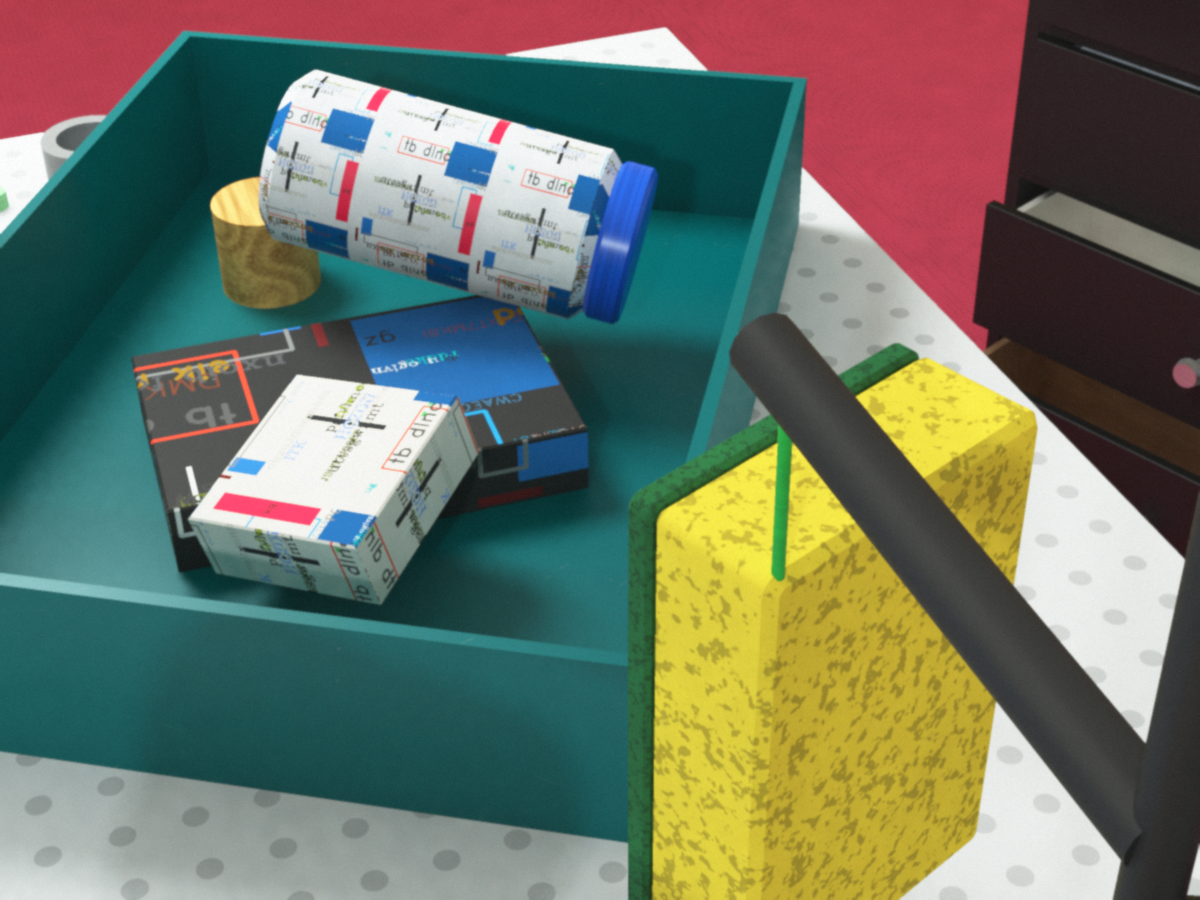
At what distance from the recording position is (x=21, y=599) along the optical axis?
0.600 metres

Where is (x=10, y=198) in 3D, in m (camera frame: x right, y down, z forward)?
(-0.290, -0.124, 0.953)

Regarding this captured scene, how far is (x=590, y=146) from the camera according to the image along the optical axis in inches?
30.74

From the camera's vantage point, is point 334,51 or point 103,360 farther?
point 334,51

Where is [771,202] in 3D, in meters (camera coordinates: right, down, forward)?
(0.070, -0.100, 0.786)

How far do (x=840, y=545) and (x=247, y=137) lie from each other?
688mm

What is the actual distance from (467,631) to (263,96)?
36.2cm

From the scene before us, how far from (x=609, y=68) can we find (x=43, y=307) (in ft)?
0.905

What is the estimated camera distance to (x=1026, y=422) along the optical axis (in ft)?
1.141

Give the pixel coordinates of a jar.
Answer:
[455, 197]

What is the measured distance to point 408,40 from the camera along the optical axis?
9.642ft

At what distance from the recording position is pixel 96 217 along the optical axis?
84.7 cm

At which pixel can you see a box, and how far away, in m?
[336,487], 0.664 m

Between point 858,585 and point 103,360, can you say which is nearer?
point 858,585

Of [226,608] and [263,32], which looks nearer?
[226,608]

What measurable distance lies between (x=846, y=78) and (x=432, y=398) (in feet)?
7.309

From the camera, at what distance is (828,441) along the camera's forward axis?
0.275 meters

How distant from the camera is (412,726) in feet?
1.961

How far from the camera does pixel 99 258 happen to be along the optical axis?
2.802ft
